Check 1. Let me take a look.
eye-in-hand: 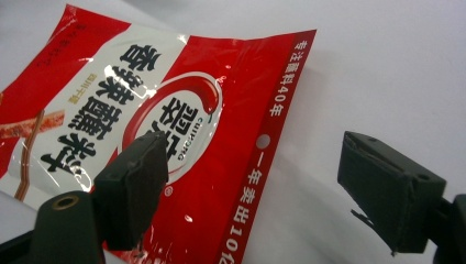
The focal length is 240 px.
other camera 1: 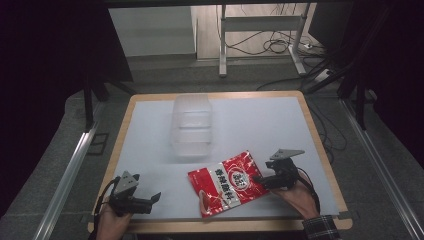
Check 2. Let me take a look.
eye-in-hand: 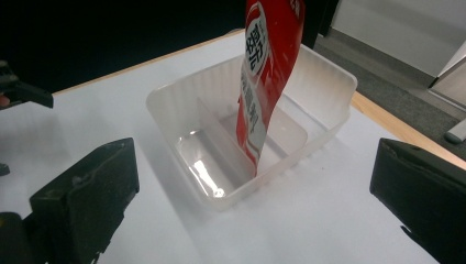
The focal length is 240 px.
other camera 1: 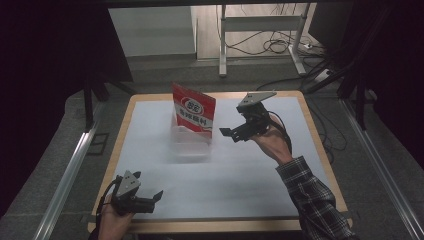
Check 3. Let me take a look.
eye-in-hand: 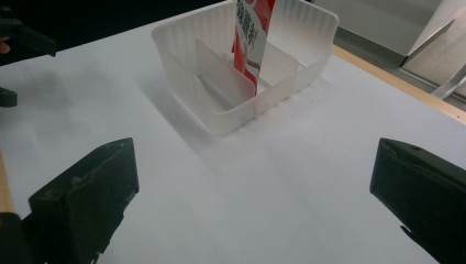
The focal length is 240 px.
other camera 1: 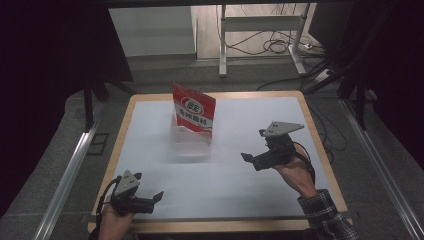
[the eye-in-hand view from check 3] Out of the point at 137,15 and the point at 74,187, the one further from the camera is the point at 137,15.
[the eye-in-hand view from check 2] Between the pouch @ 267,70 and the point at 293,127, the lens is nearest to the pouch @ 267,70.
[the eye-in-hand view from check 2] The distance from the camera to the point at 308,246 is 10.0 inches.
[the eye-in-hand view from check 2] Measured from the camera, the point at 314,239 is 10.2 inches away.
